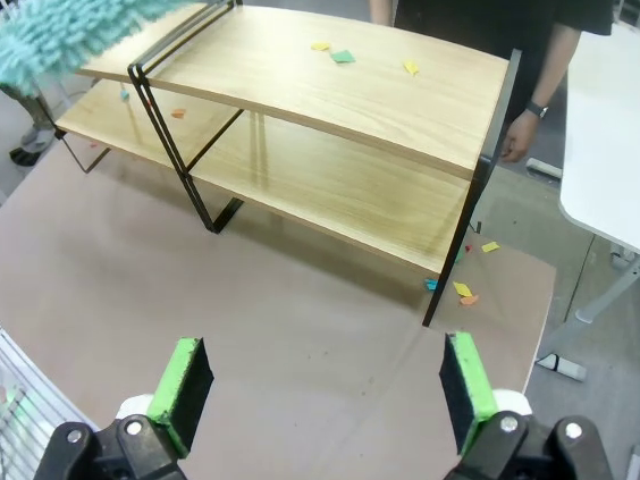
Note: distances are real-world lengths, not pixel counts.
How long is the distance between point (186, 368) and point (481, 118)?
349 millimetres

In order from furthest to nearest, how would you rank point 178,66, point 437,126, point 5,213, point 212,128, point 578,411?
1. point 578,411
2. point 5,213
3. point 212,128
4. point 178,66
5. point 437,126

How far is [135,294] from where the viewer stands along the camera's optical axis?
672mm

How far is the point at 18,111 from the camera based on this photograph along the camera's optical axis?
8.275 feet

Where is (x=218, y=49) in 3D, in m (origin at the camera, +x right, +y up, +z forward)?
(-0.124, 0.235, 0.458)

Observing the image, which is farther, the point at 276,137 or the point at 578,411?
the point at 578,411

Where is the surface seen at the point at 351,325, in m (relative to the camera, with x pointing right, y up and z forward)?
(0.048, -0.130, 0.619)

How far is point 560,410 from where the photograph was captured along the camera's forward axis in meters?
1.262

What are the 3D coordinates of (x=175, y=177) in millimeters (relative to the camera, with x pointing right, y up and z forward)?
(-303, 131, 817)

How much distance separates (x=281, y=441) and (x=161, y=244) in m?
0.417

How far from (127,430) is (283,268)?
1.942 feet

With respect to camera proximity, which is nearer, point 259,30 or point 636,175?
point 259,30

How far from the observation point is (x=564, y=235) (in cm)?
162.5

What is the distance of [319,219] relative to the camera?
532 mm

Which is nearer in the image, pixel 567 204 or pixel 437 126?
pixel 437 126

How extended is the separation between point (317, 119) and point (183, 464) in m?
0.503

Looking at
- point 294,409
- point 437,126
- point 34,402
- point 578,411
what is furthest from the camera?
point 578,411

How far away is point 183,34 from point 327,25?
18.7 cm

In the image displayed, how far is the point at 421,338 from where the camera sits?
59.8cm

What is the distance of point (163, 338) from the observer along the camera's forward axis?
0.626 m

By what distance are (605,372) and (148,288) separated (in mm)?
1643

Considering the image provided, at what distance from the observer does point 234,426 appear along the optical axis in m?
0.545

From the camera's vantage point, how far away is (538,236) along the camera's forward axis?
163.6 cm
